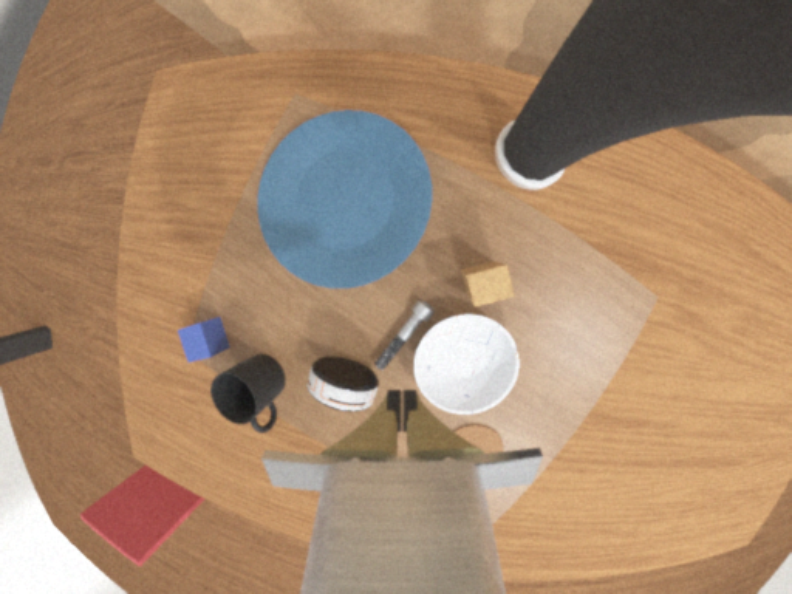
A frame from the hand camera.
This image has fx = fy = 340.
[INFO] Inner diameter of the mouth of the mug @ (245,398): 6.9 centimeters
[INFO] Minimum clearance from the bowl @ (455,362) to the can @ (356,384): 4.7 centimeters
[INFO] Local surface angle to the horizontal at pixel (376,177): 0°
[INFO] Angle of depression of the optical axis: 79°
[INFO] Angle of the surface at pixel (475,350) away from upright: 89°
